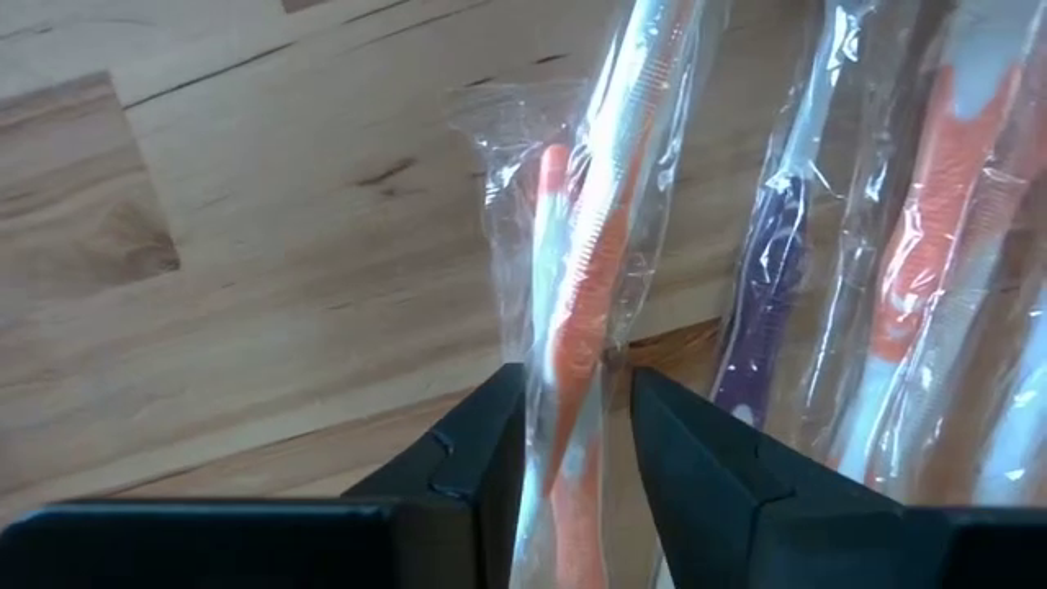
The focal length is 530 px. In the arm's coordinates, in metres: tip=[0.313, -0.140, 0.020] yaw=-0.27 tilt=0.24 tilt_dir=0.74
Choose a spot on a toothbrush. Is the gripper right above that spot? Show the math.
Toothbrush: pixel (772, 256)
Spot straight below the gripper: (575, 391)
Error right in the picture ≈ 0.041 m
Error up in the picture ≈ 0.027 m
Picture right, in the arm's axes = (cos(yaw), sin(yaw)) = (cos(-0.27), sin(-0.27)) = (0.964, -0.267)
Picture up, in the arm's axes = (-sin(yaw), cos(yaw)) = (0.267, 0.964)
Move = error right × picture right + error up × picture up = 0.041 × (0.964, -0.267) + 0.027 × (0.267, 0.964) = (0.047, 0.015) m
Target = tip + move = (0.313, -0.140) + (0.047, 0.015) = (0.360, -0.125) m
Distance to move = √(0.047² + 0.015²) = 0.049 m
Lined up (within 0.02 m)? 0.049 ≥ 0.02, so no
